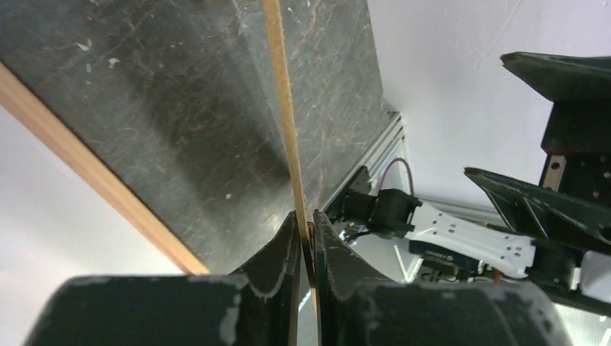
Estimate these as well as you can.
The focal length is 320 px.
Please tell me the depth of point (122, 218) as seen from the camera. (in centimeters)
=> 32.4 centimeters
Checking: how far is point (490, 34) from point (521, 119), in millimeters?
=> 191 millimeters
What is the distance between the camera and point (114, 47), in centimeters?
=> 30.3 centimeters
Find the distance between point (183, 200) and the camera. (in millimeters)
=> 380 millimeters
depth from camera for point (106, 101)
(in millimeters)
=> 304 millimeters
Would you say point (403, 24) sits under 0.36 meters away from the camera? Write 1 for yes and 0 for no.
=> 0
